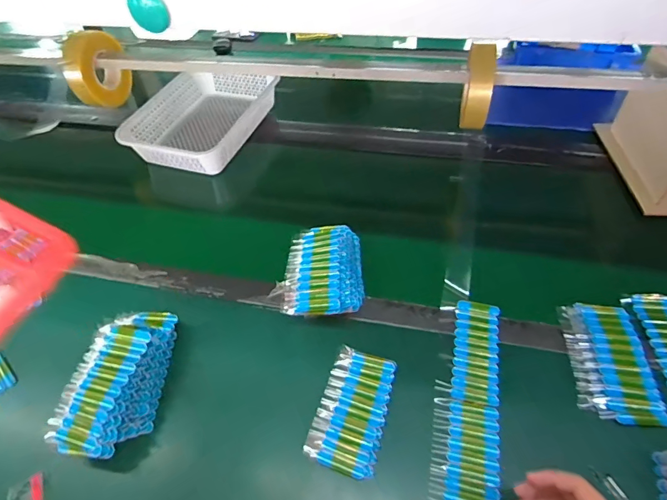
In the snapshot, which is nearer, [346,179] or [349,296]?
[349,296]

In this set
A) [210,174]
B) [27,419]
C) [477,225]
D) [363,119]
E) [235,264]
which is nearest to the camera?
[27,419]

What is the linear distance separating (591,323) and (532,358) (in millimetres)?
126

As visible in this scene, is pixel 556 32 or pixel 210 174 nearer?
pixel 210 174

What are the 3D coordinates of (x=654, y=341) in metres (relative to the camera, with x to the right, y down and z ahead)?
(0.475, 0.136, 0.579)

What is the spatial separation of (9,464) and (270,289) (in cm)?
41.3

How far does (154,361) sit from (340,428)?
27.8cm

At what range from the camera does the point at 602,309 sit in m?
0.600

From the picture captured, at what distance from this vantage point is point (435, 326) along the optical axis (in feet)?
2.028

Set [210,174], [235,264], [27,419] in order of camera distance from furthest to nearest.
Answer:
[210,174] > [235,264] > [27,419]

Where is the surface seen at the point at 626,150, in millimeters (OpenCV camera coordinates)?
(651, -220, 872)

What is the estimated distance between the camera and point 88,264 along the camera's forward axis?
74.5 centimetres

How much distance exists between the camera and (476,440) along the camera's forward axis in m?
0.506

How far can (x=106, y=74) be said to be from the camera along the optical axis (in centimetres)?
96.3

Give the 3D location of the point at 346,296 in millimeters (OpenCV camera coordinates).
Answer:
(19, 71, 605)

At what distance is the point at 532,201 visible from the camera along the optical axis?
986 mm

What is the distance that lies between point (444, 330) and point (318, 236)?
0.253 metres

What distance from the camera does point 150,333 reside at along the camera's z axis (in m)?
0.576

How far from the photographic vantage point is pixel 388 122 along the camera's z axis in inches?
79.65

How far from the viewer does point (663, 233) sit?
109.0 centimetres

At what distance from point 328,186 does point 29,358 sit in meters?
0.669

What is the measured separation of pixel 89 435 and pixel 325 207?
680 millimetres
